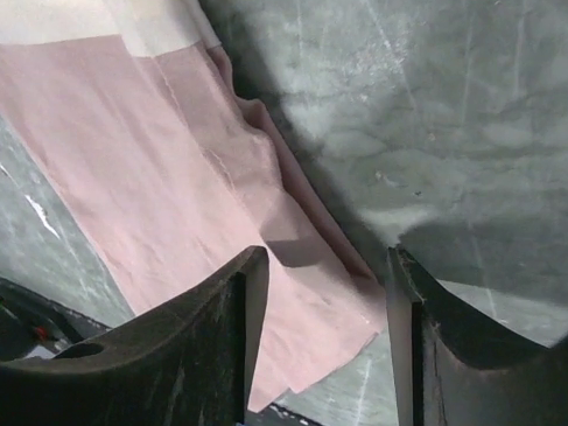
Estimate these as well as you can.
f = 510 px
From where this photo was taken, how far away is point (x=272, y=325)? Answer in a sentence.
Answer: The depth of point (x=272, y=325) is 214 mm.
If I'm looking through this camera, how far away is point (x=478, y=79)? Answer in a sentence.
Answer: The depth of point (x=478, y=79) is 96 mm.
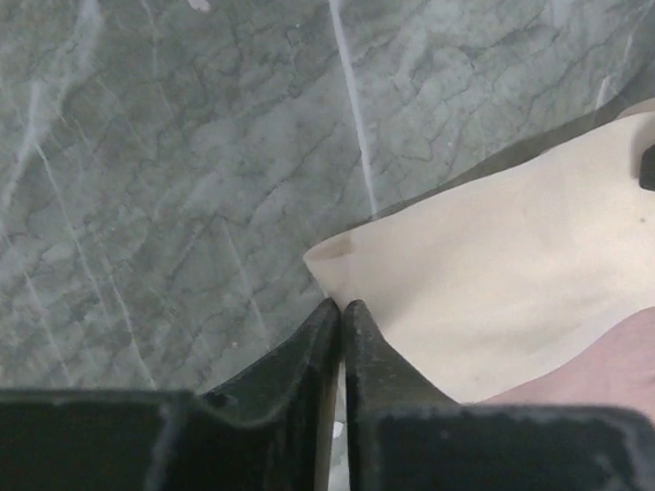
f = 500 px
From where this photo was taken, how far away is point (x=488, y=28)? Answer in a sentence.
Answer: The depth of point (x=488, y=28) is 141 mm.
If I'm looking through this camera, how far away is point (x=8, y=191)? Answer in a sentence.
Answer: The depth of point (x=8, y=191) is 127 mm.
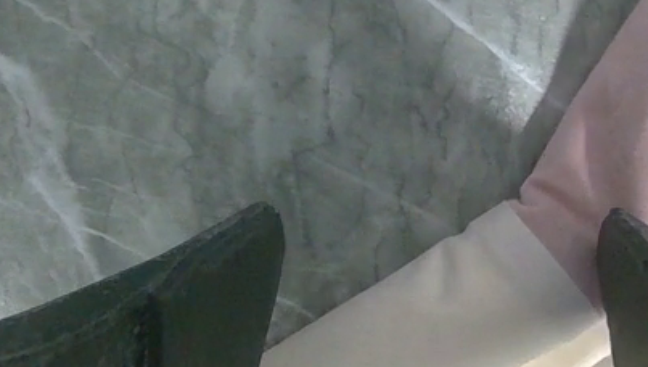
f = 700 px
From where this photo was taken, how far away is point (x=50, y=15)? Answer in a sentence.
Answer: The depth of point (x=50, y=15) is 141 mm.
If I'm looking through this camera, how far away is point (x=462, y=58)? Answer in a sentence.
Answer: The depth of point (x=462, y=58) is 151 mm.
